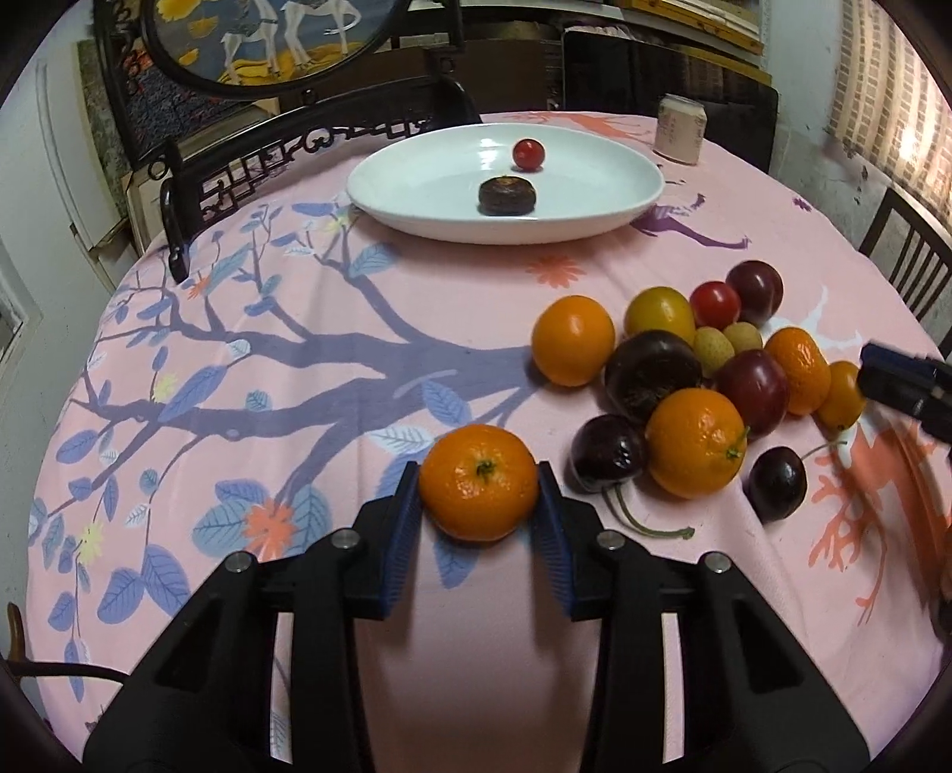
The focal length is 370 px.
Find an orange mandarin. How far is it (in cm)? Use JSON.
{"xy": [479, 483], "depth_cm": 10.0}
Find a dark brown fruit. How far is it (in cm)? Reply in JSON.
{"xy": [506, 195], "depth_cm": 22.8}
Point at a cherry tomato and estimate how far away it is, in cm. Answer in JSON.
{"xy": [527, 153], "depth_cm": 28.2}
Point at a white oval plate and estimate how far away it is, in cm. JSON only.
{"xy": [416, 219], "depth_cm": 19.0}
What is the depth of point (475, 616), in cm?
10.2
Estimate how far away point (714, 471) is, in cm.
10.1
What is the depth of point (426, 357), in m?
0.171
